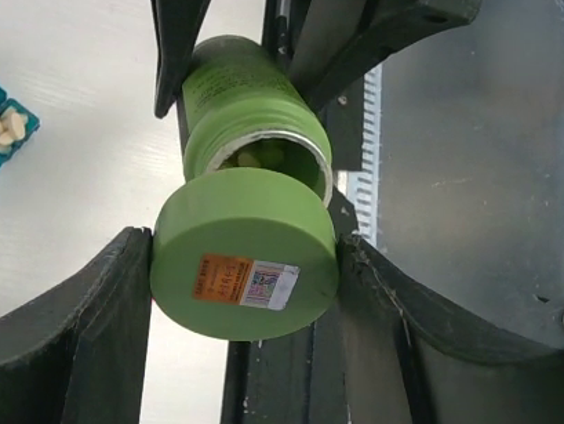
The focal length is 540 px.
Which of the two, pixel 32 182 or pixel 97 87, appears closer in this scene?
pixel 32 182

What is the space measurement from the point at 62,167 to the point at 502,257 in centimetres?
48.1

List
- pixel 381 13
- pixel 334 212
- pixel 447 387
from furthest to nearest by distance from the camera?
pixel 334 212 → pixel 381 13 → pixel 447 387

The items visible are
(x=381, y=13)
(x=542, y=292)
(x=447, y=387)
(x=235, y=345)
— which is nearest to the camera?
(x=447, y=387)

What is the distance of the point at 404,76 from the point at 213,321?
51.2 cm

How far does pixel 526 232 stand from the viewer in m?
0.658

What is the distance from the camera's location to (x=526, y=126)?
696mm

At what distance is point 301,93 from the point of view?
22.6 cm

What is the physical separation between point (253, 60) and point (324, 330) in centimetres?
32.9

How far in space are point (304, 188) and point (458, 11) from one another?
0.075m

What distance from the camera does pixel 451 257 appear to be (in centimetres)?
58.7

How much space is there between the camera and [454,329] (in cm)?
8.3

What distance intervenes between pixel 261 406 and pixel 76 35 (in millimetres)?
336

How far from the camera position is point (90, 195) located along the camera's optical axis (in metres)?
0.406

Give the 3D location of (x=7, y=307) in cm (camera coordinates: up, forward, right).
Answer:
(-6.5, 36.6, -18.8)

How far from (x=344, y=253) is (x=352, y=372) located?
2.7 centimetres

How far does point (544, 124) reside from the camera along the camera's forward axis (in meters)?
0.718

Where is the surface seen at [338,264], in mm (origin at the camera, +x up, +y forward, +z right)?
(-13, 135, 14)

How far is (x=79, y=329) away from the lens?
82 millimetres

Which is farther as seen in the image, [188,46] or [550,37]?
[550,37]

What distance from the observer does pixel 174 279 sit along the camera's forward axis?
5.30 inches

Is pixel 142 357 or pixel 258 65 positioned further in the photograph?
pixel 258 65

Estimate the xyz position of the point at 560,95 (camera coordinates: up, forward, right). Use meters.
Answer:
(0.160, 0.750, 0.383)
